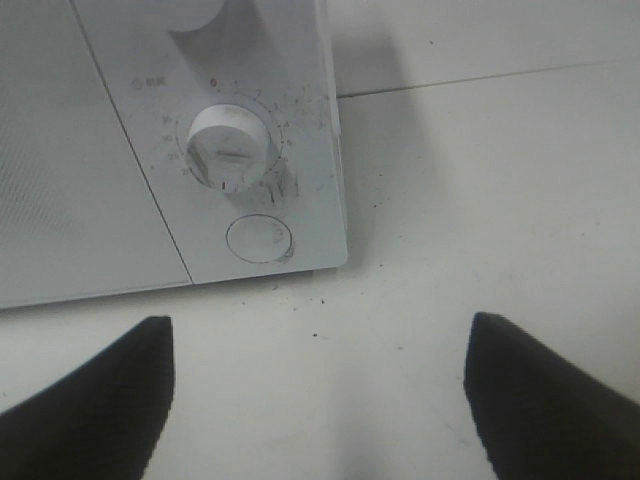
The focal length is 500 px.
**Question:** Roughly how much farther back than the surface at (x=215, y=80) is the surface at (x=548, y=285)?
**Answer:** Compared with the surface at (x=215, y=80), the surface at (x=548, y=285) is farther from the lens by 7.2 cm.

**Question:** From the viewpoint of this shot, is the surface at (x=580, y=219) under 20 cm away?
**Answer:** No

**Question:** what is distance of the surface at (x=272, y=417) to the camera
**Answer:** The distance from the camera to the surface at (x=272, y=417) comes out to 23.8 cm.

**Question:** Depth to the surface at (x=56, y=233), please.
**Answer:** The surface at (x=56, y=233) is at a depth of 26.8 cm.

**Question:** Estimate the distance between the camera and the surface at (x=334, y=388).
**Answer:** The surface at (x=334, y=388) sits 24.6 cm from the camera.

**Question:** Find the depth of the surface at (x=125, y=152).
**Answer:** The distance from the camera to the surface at (x=125, y=152) comes out to 23.6 cm.

